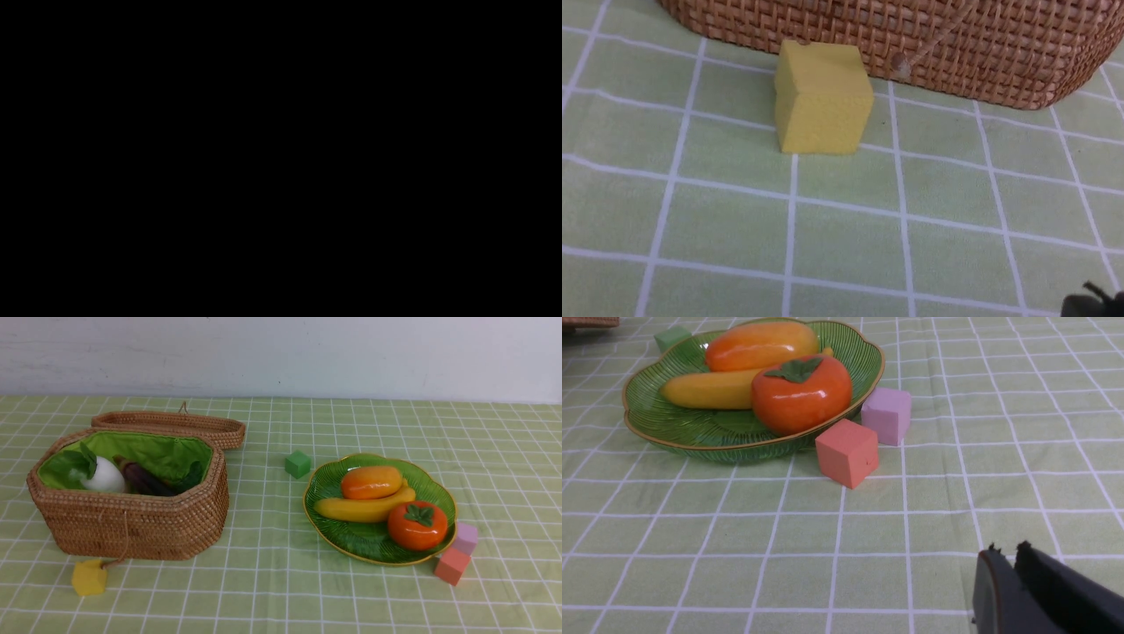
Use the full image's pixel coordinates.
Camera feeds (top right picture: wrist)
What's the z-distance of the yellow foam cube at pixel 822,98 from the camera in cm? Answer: 25.6
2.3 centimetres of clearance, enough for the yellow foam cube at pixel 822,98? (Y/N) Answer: N
